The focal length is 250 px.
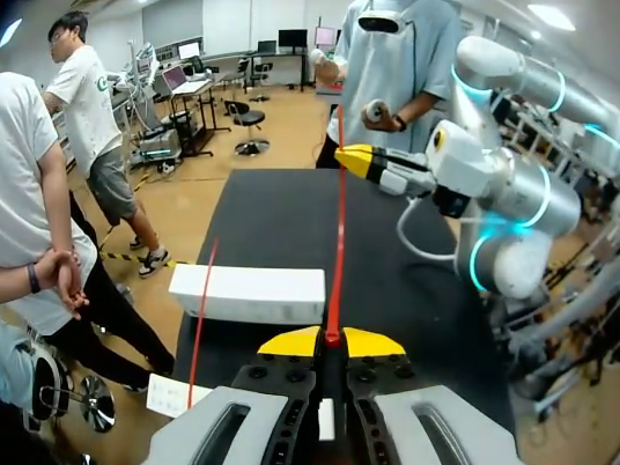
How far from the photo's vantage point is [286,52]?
338.5 centimetres

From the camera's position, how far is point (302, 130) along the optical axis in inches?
110.39

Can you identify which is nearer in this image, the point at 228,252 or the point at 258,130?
the point at 228,252

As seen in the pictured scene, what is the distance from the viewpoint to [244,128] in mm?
2799

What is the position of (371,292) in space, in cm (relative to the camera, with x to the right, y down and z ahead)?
(13.3, 13.1, 51.2)

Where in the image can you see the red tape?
[340,238]

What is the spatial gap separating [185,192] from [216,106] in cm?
221.8

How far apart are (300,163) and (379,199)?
1692 mm

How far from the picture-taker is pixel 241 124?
2042 millimetres

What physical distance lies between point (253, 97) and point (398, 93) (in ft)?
12.237

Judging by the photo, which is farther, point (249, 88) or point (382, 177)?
point (249, 88)

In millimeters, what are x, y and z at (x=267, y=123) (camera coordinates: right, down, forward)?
(-571, -1402, 2927)

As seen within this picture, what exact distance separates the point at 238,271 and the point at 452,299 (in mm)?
470

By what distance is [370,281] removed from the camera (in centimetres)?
53.0

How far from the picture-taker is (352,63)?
2.269 feet

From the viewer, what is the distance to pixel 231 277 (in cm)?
40.5

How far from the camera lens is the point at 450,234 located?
0.631 m

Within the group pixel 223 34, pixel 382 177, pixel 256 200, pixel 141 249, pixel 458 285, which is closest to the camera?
pixel 382 177
